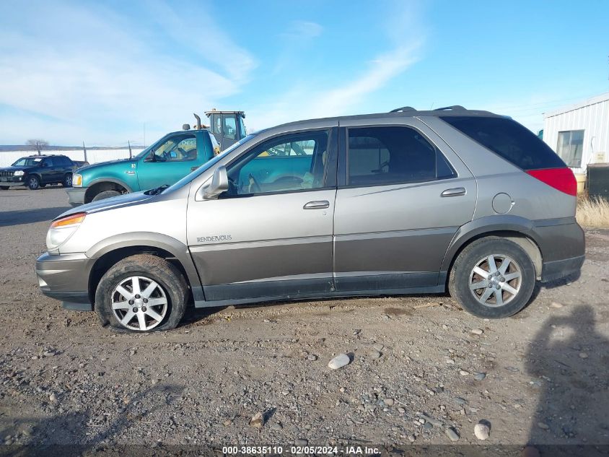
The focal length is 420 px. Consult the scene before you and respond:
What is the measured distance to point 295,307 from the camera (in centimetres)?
439

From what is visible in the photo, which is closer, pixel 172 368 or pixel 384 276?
pixel 172 368

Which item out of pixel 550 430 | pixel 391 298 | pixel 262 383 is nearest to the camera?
pixel 550 430

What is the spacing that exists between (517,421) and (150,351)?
9.14 ft

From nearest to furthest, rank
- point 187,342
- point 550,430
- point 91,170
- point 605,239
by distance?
point 550,430 < point 187,342 < point 605,239 < point 91,170

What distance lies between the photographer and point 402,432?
247cm

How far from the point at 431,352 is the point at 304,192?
172 centimetres

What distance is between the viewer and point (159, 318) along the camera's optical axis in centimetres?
384

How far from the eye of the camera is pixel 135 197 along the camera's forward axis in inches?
164

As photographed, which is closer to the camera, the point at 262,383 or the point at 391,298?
the point at 262,383

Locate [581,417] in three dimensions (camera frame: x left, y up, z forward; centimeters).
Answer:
(-167, -114, 253)

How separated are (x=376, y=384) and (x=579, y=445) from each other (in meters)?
1.21

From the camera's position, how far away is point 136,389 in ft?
9.83

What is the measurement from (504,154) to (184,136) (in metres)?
6.31

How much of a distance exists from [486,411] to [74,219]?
3.64 meters

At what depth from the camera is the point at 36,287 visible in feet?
17.1

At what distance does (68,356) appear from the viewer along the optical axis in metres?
3.50

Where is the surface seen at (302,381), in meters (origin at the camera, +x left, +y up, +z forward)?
(0.01, -1.11, 3.03)

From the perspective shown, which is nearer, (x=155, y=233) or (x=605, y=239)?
(x=155, y=233)

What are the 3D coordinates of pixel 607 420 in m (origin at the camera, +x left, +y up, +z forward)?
(-1.81, -1.14, 2.49)

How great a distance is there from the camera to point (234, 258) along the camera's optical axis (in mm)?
3725

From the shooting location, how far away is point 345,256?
3.79 metres

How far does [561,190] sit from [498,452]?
267 cm
